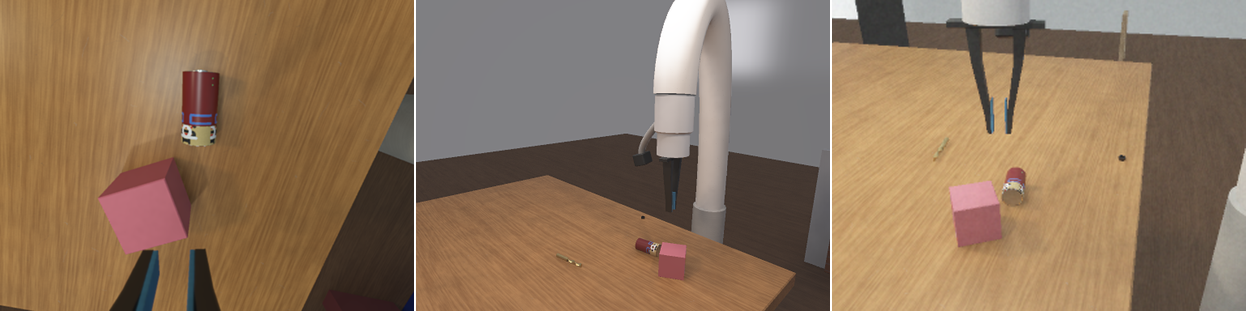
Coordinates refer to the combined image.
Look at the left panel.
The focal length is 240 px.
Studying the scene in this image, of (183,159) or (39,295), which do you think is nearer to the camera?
(183,159)

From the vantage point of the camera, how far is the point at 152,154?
0.195m

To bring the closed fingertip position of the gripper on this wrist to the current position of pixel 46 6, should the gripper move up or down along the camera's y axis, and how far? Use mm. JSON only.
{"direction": "up", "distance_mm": 144}

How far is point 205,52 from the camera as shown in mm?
173

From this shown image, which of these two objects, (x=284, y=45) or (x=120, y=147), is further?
(x=120, y=147)

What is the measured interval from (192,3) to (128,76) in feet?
0.224

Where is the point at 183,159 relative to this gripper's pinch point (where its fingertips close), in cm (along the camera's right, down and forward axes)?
(-0.6, -3.8, 10.4)

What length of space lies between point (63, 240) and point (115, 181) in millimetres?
95

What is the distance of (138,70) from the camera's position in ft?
0.578

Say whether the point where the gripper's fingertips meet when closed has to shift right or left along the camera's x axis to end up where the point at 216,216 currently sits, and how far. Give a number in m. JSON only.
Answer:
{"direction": "right", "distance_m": 0.021}

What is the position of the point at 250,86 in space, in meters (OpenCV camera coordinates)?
(0.033, -0.053, 0.181)

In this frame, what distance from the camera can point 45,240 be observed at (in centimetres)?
21.8

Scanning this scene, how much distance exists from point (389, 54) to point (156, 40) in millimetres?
171

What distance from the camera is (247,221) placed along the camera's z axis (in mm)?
215

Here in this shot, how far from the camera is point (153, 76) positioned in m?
0.177

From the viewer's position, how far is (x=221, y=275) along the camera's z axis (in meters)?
0.233

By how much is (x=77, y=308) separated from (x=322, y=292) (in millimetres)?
1309

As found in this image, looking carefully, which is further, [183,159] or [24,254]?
[24,254]

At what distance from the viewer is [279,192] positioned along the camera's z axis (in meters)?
0.207

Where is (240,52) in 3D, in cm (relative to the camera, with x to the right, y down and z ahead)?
(2.5, -7.6, 17.3)

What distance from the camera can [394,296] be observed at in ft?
3.972

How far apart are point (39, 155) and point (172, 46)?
0.139 meters

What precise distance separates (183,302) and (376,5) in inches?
11.87

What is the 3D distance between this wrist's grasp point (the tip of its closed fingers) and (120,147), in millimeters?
125

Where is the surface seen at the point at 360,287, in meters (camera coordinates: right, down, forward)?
(0.770, 0.666, 1.192)
